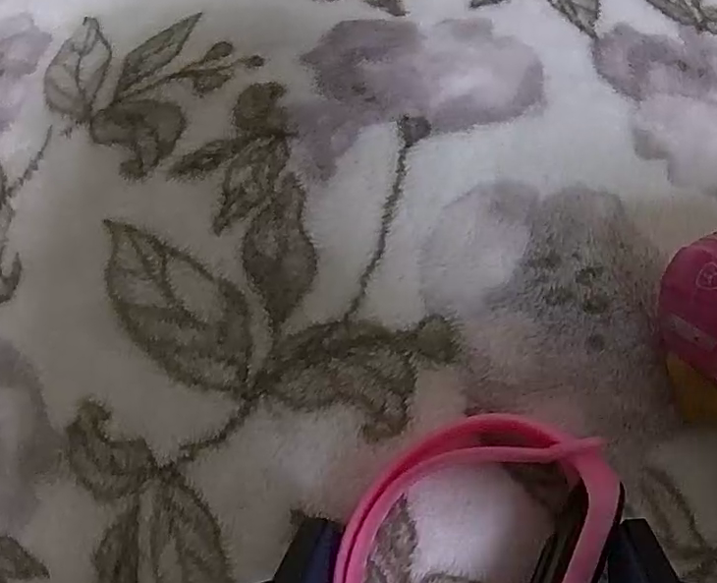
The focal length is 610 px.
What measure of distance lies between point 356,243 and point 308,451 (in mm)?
50

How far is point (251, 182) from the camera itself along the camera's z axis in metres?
0.15

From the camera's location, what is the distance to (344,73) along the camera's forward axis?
0.17 meters

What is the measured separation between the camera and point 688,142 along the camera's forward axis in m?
0.15

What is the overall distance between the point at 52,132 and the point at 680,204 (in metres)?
0.18

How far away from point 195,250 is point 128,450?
0.05m

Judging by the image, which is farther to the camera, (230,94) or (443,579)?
(230,94)

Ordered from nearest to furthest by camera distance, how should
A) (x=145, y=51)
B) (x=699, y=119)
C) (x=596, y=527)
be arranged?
1. (x=596, y=527)
2. (x=699, y=119)
3. (x=145, y=51)

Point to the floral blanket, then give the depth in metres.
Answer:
(180, 196), 0.154 metres

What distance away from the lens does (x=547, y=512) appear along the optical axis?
119mm

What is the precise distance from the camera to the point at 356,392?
0.13 meters

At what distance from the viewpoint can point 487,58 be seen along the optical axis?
0.538 feet

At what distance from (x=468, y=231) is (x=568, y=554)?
78 millimetres

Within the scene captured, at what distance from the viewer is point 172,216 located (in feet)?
0.50

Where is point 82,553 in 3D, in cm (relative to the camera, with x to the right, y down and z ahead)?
(-6.8, 5.8, 12.3)

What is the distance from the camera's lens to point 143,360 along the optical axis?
0.455 feet

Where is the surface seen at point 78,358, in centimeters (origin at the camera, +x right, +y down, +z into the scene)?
(-7.1, 1.4, 14.0)

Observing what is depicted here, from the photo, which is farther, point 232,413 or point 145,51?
point 145,51
